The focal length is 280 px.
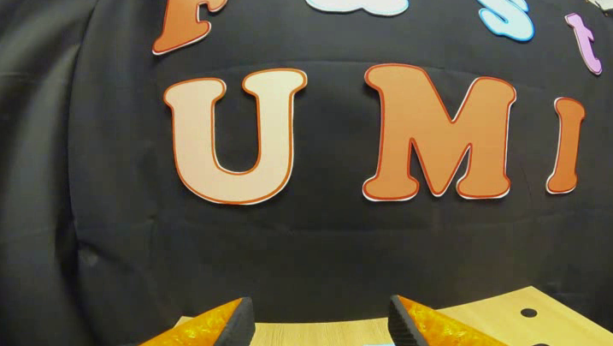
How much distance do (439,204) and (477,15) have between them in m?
0.547

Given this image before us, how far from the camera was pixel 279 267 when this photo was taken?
57.4 cm

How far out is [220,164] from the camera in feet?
1.815

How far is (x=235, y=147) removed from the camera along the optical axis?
54.6cm

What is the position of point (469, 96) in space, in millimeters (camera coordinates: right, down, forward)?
(349, -196, 496)

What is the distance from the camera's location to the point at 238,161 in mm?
549

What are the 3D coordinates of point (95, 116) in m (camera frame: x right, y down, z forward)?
(-0.555, -0.178, 0.547)

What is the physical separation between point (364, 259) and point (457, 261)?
245mm

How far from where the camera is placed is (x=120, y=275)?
1.837 feet

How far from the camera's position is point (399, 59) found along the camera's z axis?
49.4 cm

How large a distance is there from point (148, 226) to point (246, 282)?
0.295 metres

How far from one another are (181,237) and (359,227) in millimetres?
411

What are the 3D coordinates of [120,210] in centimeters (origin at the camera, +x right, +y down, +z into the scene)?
(-47.5, 9.6, 57.2)

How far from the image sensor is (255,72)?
524mm

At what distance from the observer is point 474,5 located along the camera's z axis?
46.3 centimetres

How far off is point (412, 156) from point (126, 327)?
91.2 cm

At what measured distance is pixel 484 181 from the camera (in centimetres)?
51.9

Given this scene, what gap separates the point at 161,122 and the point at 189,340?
60.0 cm
